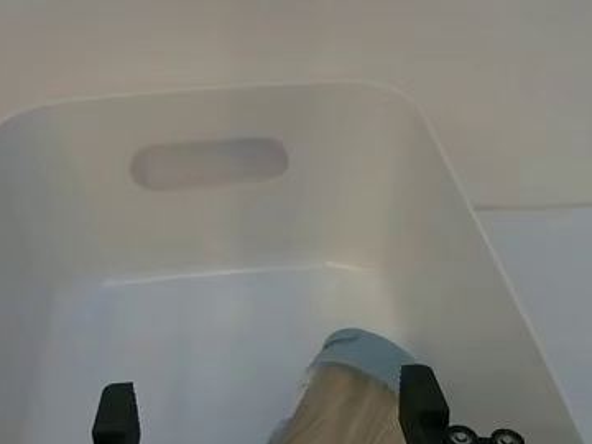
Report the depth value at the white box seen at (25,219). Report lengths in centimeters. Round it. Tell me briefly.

In camera coordinates, the white box seen at (25,219) has a depth of 30 centimetres.

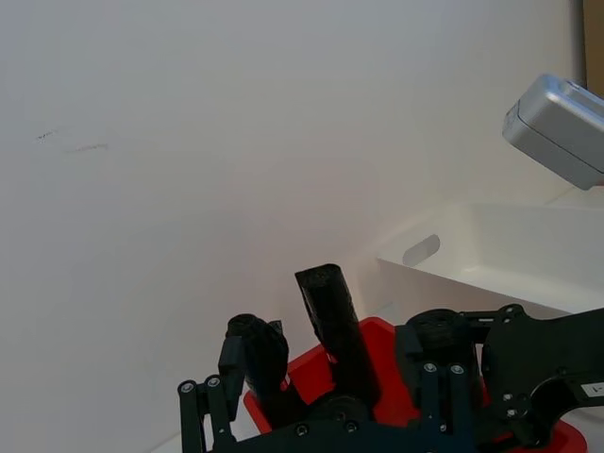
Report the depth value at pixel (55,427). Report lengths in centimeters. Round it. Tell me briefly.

In camera coordinates, pixel (55,427) has a depth of 39 centimetres.

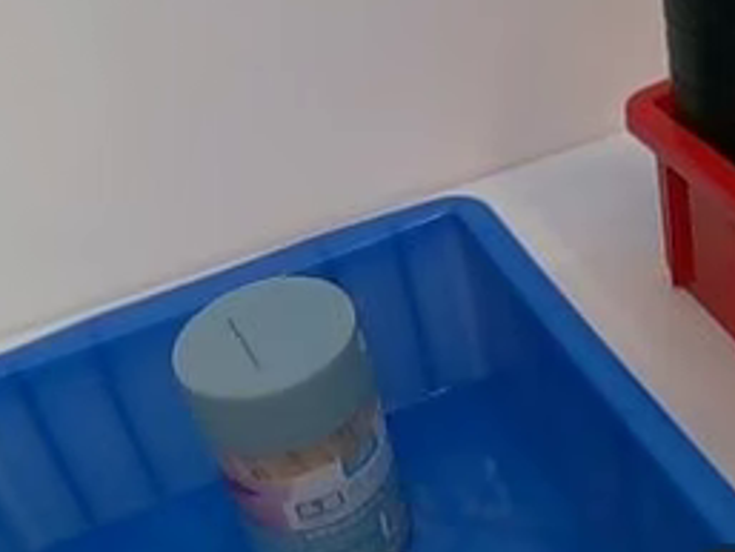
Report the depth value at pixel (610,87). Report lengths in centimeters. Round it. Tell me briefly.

In camera coordinates, pixel (610,87) has a depth of 49 centimetres.

